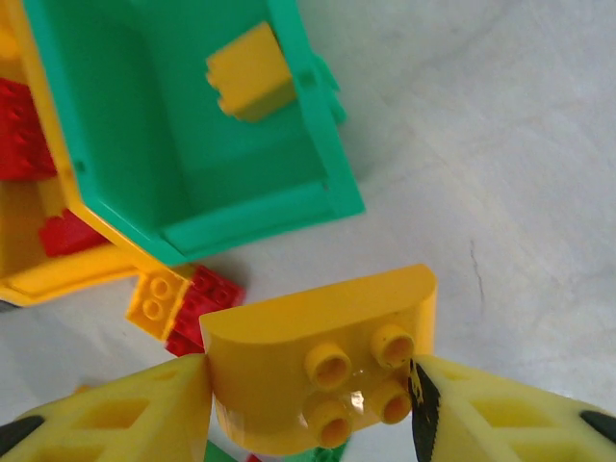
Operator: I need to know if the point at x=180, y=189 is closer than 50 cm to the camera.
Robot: yes
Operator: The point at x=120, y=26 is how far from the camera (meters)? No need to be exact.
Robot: Estimated at 0.22 m.
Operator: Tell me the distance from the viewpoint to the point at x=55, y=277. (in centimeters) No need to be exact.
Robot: The point at x=55, y=277 sits about 24 cm away.
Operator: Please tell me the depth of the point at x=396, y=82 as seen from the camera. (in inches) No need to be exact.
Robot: About 8 in.
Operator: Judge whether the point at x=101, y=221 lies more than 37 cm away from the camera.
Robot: no
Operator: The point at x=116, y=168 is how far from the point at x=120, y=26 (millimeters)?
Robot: ~100 mm
